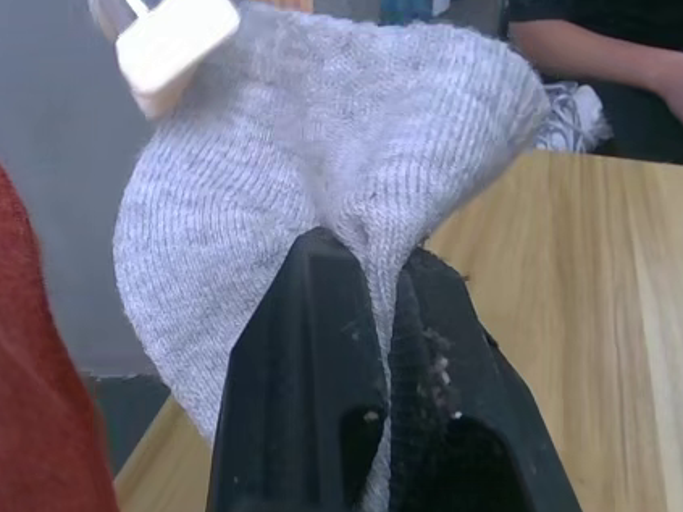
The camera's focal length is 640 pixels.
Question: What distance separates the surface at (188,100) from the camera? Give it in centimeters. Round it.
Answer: Approx. 12 cm

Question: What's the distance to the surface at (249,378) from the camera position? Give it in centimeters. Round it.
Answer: Approx. 7 cm

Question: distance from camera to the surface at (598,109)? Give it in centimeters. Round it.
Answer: Approx. 91 cm

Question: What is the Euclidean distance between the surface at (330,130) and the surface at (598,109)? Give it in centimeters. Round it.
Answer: Approx. 89 cm

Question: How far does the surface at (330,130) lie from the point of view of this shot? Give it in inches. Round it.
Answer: Approx. 5 in

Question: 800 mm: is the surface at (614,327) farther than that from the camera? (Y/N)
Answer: N

